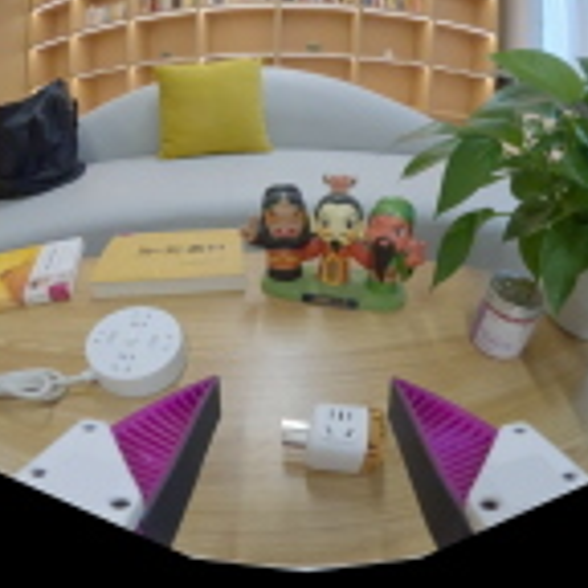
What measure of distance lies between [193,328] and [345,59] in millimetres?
2537

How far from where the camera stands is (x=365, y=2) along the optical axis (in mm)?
1926

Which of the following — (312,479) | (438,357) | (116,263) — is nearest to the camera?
(312,479)

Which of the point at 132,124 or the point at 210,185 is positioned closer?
the point at 210,185

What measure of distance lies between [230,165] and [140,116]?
46.8cm

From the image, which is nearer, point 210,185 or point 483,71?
point 210,185

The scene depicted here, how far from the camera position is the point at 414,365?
1.102ft

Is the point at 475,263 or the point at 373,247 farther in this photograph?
the point at 475,263

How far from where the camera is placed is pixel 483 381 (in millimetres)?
309

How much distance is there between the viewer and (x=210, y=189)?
0.862 m

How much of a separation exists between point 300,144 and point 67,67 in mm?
2464

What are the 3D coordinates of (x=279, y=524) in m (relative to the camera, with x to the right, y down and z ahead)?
(-0.011, 0.162, 0.209)

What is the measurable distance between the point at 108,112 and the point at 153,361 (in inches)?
48.73

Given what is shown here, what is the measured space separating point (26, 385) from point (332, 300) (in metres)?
0.349

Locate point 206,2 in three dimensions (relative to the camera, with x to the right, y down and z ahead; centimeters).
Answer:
(-64.9, -199.9, 180.9)

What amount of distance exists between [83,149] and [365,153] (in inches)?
42.82

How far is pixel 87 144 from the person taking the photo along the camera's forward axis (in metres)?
1.116

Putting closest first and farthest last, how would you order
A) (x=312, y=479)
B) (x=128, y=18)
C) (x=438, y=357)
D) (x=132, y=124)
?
(x=312, y=479) → (x=438, y=357) → (x=132, y=124) → (x=128, y=18)

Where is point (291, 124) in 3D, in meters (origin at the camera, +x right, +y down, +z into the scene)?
(-0.011, -0.618, 1.209)

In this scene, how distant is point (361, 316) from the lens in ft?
1.313

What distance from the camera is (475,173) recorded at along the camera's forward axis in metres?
0.248

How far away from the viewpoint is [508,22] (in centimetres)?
179.5

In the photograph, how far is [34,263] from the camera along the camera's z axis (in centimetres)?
43.0
